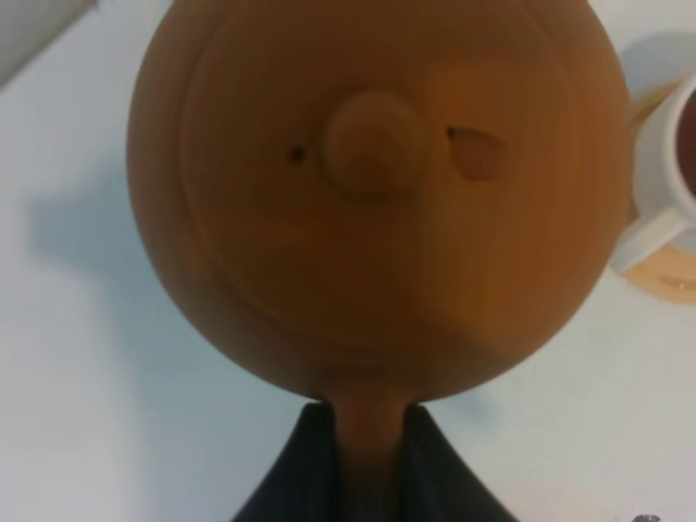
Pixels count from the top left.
The scene depth at the spot at pixel [115, 434] is 0.24 meters.
The spot at pixel [228, 385] is at a depth of 0.23 meters.
The spot at pixel [89, 506] appears at a camera distance of 0.24 meters.
The spot at pixel [471, 415] sits 0.23 meters from the camera.
From where the picture was taken, the spot at pixel [76, 243] is about 0.24 meters away.
